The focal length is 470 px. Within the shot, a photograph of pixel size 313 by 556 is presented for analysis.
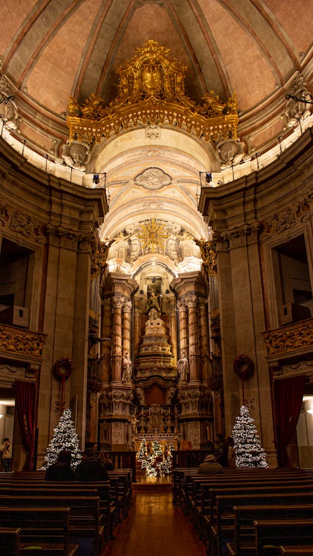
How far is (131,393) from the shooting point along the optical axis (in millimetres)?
23453

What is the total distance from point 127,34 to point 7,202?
7961mm

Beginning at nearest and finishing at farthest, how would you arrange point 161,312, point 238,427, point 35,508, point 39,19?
point 35,508, point 238,427, point 39,19, point 161,312

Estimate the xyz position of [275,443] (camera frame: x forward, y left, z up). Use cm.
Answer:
(1194, -304, -423)

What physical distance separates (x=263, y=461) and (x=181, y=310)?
555 inches

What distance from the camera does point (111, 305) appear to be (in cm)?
2511

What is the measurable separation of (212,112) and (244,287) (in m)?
6.27

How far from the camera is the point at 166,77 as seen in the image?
15891mm

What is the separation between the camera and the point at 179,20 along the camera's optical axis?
16062 mm

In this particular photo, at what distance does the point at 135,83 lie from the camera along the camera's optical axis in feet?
52.0

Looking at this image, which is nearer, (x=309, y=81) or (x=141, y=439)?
(x=309, y=81)

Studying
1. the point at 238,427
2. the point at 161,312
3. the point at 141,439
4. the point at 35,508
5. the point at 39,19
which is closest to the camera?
the point at 35,508

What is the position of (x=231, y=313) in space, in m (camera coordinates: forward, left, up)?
(14.05, -2.24, -1.07)

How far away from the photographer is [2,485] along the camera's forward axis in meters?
5.46

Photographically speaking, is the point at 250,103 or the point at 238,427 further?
the point at 250,103

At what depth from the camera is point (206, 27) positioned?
1586 cm

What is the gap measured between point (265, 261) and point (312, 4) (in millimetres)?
7359

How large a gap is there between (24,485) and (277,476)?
329 centimetres

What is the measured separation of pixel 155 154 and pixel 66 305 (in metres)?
8.50

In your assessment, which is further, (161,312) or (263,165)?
(161,312)

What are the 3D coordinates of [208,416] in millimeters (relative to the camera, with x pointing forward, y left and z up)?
(22375, -2466, -6605)

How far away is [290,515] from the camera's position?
347cm

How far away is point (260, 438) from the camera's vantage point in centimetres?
1222
